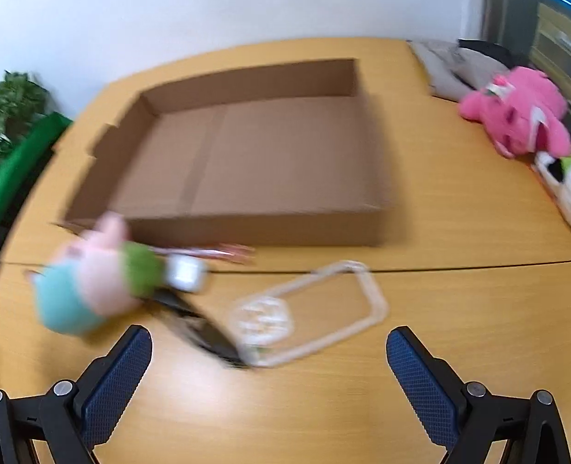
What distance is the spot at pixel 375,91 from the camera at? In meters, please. 0.505 m
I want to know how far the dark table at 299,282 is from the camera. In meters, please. Not in frame
